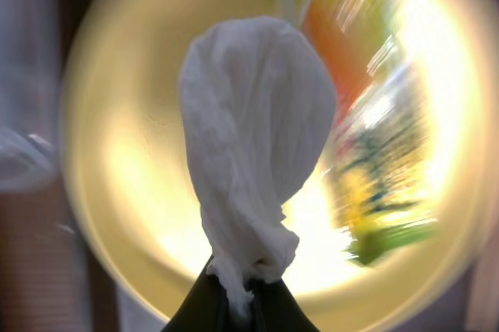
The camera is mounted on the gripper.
<question>If the photo were rotated a quarter turn counterclockwise, would the yellow plate at x=131, y=168 end up nearer the bottom or top?</question>
<answer>bottom</answer>
<question>Cropping away the half of the image with the part of the yellow plate at x=131, y=168, which half would be kept, right or left?</question>
<answer>right</answer>
